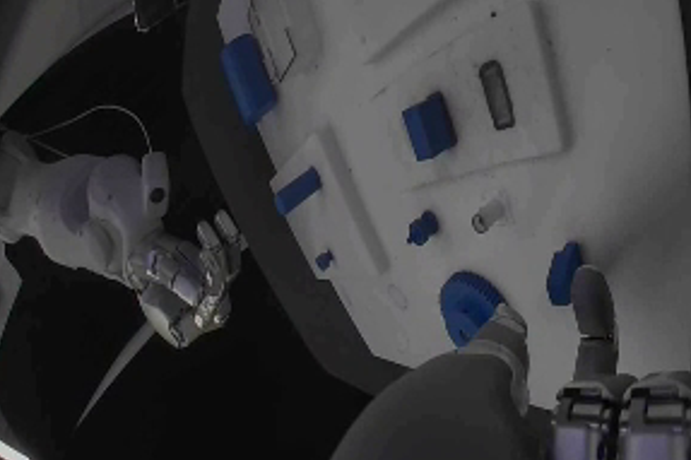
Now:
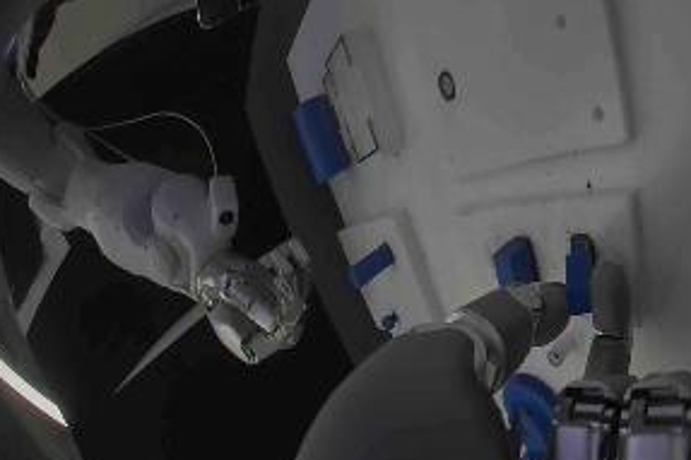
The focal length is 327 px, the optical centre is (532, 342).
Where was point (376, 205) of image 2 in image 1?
[302, 132]
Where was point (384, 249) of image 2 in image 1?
[310, 173]
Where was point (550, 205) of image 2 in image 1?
[455, 44]
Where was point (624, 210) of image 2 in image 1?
[529, 22]
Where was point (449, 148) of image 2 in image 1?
[360, 28]
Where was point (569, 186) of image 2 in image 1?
[474, 24]
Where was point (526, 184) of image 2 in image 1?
[434, 39]
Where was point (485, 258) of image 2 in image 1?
[402, 136]
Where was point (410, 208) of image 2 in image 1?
[333, 119]
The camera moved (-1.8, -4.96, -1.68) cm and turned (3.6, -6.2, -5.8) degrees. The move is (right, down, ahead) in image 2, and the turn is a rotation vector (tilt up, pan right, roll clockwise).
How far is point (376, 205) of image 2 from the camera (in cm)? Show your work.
Same point in image 1: (302, 132)
Lens distortion: too large to triangulate
Depth by eye ~ 26.3 cm
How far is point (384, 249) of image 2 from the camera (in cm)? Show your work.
Same point in image 1: (310, 173)
Lens distortion: too large to triangulate
Depth by eye ~ 25.3 cm
